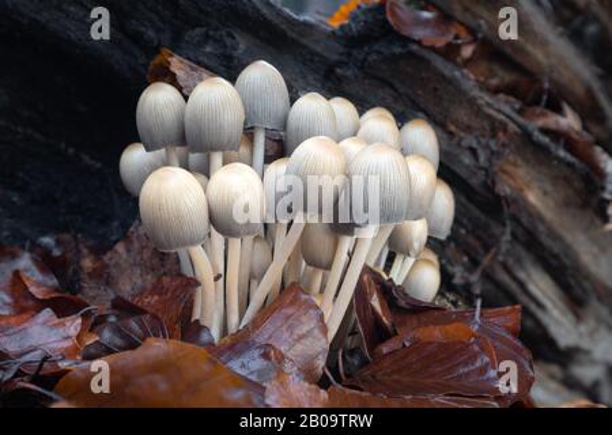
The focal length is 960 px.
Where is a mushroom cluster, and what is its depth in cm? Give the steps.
Location: (283, 197)
Opposite edges: (120, 162), (449, 230)
Apparent span = sqrt((449 - 120)**2 + (230 - 162)**2) = 336 px
Physical span ~ 9.8 cm
Depth = focal length * physical span / apparent span = 960 * 9.8 / 336 = 28.0 cm
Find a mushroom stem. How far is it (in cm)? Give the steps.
Location: (218, 253)
Opposite edges: (215, 151), (219, 333)
Apparent span = sqrt((219 - 215)**2 + (333 - 151)**2) = 182 px
Physical span ~ 5.6 cm
Depth = focal length * physical span / apparent span = 960 * 5.6 / 182 = 29.5 cm
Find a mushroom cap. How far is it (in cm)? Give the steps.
Location: (174, 210)
Opposite edges: (165, 166), (182, 248)
Apparent span = sqrt((182 - 165)**2 + (248 - 166)**2) = 84 px
Physical span ~ 2.3 cm
Depth = focal length * physical span / apparent span = 960 * 2.3 / 84 = 26.3 cm
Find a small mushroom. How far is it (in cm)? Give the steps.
Location: (377, 212)
Opposite edges: (329, 341), (391, 147)
Apparent span = sqrt((391 - 329)**2 + (341 - 147)**2) = 204 px
Physical span ~ 5.4 cm
Depth = focal length * physical span / apparent span = 960 * 5.4 / 204 = 25.4 cm
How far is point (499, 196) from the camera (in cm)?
36.3
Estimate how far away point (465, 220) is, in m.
0.37
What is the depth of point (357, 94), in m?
0.35
